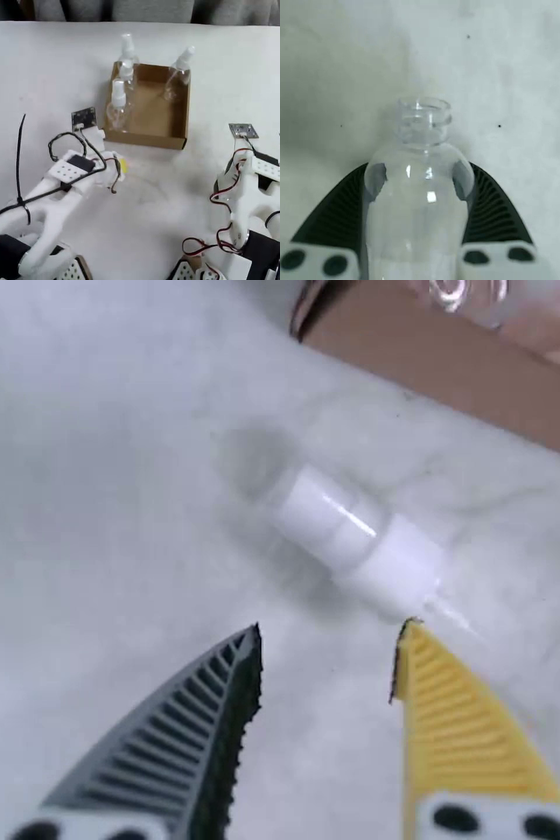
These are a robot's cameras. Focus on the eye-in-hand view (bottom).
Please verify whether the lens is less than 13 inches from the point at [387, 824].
Yes.
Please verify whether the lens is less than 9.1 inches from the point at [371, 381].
Yes.
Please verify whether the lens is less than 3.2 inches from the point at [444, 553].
No.
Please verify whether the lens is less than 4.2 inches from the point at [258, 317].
No.
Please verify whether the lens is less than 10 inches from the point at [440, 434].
Yes.
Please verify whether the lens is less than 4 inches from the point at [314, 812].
No.
